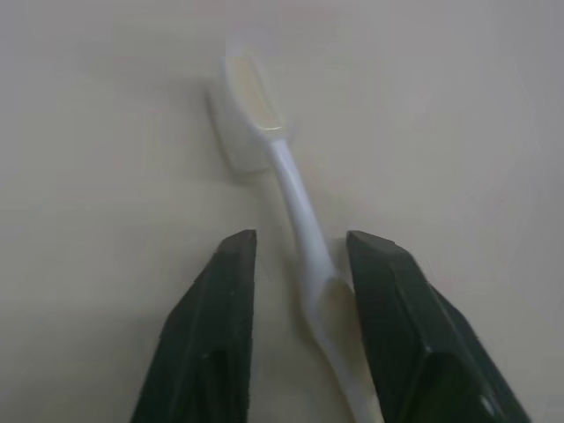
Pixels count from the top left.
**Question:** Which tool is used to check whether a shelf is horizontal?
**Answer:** A spirit level

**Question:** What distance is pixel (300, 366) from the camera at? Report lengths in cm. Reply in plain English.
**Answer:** The camera is 9.0cm from pixel (300, 366).

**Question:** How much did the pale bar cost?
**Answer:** Can't tell from the photo

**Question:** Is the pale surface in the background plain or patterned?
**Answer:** Plain, with no pattern

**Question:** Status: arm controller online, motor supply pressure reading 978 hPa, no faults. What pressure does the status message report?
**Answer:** The status message reports a pressure of 978 hPa.

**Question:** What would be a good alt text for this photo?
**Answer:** Two dark gripper fingers on either side of a slim pale bar against a plain, light surface.

